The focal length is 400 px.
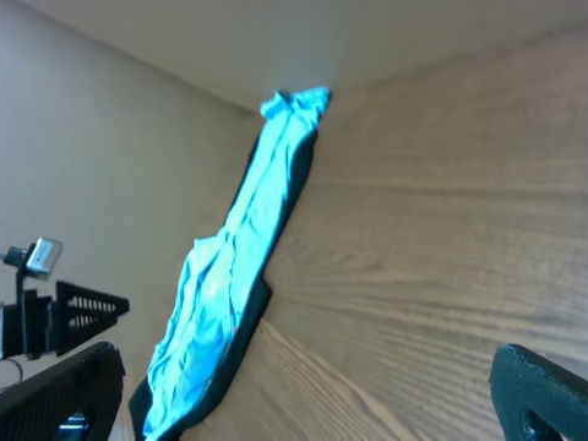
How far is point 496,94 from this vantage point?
0.385m

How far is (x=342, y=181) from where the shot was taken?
0.541 metres

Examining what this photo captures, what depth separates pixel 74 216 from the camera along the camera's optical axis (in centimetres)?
86.7

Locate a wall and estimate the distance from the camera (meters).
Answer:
[66, 136], 0.833 meters

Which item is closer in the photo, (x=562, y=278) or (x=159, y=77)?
(x=562, y=278)

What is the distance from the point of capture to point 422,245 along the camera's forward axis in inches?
15.19

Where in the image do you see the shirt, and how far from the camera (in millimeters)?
[243,250], 669 millimeters

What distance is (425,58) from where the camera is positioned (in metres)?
0.471

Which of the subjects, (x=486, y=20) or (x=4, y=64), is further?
(x=4, y=64)

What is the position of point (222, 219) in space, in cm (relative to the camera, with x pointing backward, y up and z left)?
(-84.5, 0.1, 15.0)

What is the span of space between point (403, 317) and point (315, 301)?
0.138 m

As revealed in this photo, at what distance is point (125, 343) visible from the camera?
0.960 m

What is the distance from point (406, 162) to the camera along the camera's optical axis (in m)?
0.454

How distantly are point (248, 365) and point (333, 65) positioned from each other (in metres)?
0.441

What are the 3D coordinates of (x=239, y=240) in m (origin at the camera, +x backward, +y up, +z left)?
(-0.694, -0.035, 0.094)

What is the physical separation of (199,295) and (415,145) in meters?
0.460

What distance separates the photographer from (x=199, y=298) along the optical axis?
2.327ft

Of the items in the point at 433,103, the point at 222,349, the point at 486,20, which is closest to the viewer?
the point at 486,20

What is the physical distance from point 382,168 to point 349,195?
57 mm
